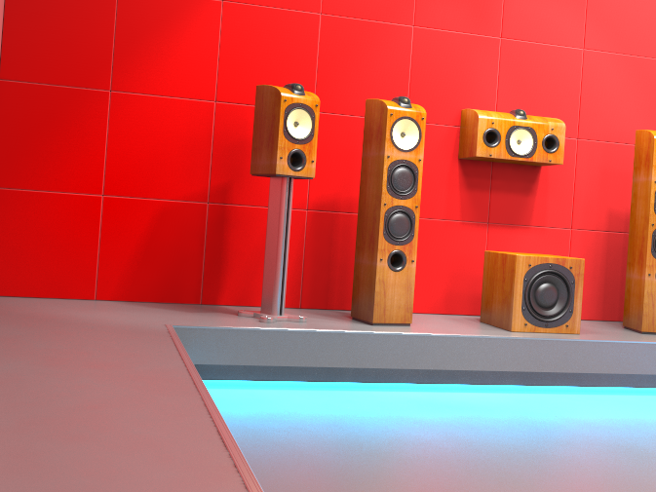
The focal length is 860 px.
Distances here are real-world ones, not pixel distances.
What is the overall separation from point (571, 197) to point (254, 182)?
69.5 inches

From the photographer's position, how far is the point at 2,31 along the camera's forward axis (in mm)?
3971

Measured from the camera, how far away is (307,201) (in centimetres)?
438

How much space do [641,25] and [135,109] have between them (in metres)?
2.84

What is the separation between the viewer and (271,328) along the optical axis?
3551 millimetres

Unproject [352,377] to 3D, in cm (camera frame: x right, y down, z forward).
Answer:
(11, 58, 386)

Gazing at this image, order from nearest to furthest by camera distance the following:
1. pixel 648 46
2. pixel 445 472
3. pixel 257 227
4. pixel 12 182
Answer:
pixel 445 472 < pixel 12 182 < pixel 257 227 < pixel 648 46

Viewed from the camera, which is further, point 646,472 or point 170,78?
point 170,78

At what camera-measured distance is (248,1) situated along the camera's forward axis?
4246 mm

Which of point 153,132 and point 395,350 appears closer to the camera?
point 395,350

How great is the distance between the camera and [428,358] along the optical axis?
3730 mm

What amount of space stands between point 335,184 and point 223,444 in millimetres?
2743

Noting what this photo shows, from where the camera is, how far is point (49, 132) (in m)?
4.05

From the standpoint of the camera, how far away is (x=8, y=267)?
403cm

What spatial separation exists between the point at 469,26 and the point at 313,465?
281cm

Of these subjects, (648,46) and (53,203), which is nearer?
(53,203)

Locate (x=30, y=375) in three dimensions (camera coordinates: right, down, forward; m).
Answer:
(-0.79, 0.34, 2.31)

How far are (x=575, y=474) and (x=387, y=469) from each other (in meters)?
0.58

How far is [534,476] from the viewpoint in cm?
258

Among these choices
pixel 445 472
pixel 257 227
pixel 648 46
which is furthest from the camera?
pixel 648 46

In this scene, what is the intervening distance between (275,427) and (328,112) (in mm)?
1927

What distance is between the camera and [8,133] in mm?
4001

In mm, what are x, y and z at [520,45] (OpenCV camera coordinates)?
(1045, -1087, 4624)
